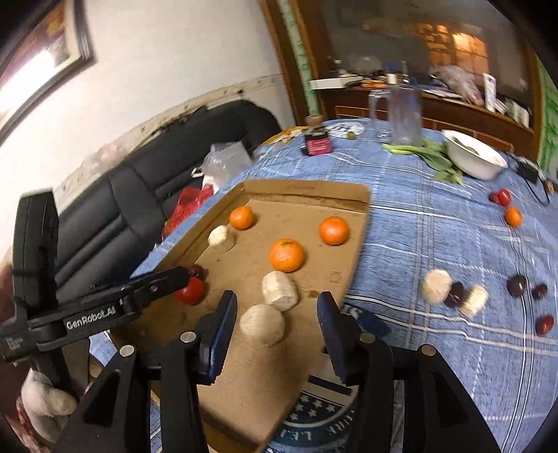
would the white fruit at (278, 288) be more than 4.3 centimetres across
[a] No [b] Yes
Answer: a
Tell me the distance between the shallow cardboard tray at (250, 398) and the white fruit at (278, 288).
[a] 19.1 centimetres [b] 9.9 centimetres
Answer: b
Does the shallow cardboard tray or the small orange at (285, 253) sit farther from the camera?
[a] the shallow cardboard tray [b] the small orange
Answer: b
